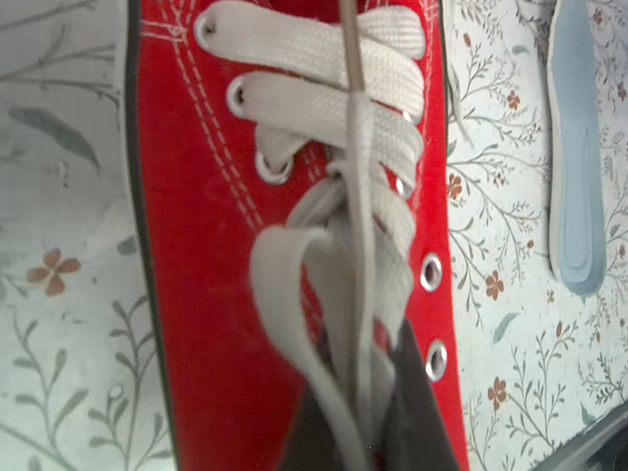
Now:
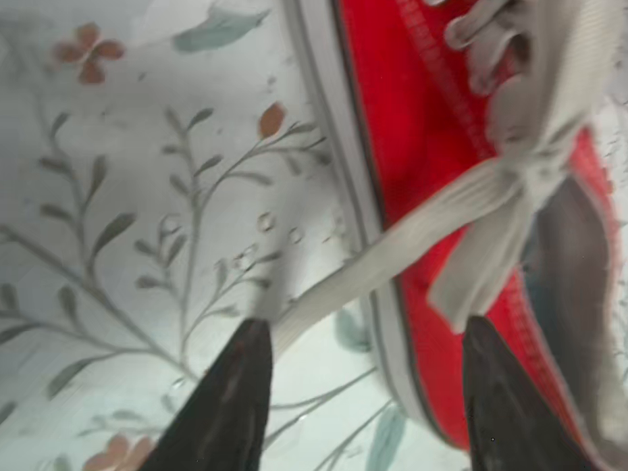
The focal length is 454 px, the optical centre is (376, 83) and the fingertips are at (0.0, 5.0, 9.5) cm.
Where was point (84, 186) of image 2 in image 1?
[49, 375]
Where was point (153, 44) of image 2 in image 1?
[102, 253]
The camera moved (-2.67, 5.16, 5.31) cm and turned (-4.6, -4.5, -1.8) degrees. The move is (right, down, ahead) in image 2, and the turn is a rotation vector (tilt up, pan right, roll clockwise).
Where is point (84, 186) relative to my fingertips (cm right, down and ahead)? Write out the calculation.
In image 1: (49, 375)
Lens distortion: small, but non-square pixels can throw off triangulation
Depth by eye ≈ 11.4 cm
Right of the camera ≈ -7.3 cm
Down from the camera ≈ 2.4 cm
Offset = (right, down, depth) − fingertips = (-7.3, 2.4, 11.4) − (0.0, 5.0, 9.5) = (-7.3, -2.6, 1.9) cm
Between the fingers? no
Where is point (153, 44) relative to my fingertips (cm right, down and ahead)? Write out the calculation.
In image 1: (102, 253)
Lens distortion: small, but non-square pixels can throw off triangulation
Depth by eye ≈ 12.3 cm
Right of the camera = (x − centre x) × depth / focal length = (153 − 376) × 12.3 / 454 = -6.0 cm
Down from the camera = (y − centre y) × depth / focal length = (44 − 83) × 12.3 / 454 = -1.1 cm
Offset = (right, down, depth) − fingertips = (-6.0, -1.1, 12.3) − (0.0, 5.0, 9.5) = (-6.0, -6.1, 2.8) cm
Between the fingers? no
